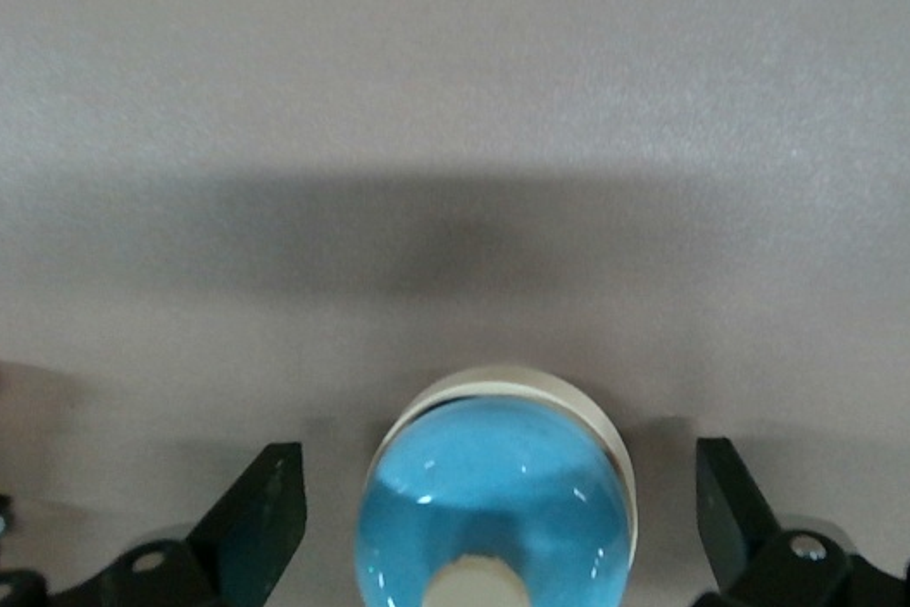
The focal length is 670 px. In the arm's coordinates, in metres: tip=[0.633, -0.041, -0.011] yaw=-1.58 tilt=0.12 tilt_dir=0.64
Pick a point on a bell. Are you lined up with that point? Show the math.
Bell: at (497, 518)
Going straight down, the gripper lands at: (499, 452)
Gap right in the image ~ 0.005 m
Gap up in the image ~ 0.002 m
Image right, in the arm's axes = (cos(yaw), sin(yaw)) = (cos(-1.58), sin(-1.58)) = (-0.009, -1.000)
Image up, in the arm's axes = (-sin(yaw), cos(yaw)) = (1.000, -0.009)
Move = gap right * image right + gap up * image up = 0.005 * (-0.009, -1.000) + 0.002 * (1.000, -0.009) = (0.002, -0.005) m
Target = tip + move = (0.633, -0.041) + (0.002, -0.005) = (0.635, -0.046) m
Length of the move = sqrt(0.002**2 + (-0.005)**2) = 0.005 m
Lined up (within 0.02 m)? 0.005 < 0.02, so yes
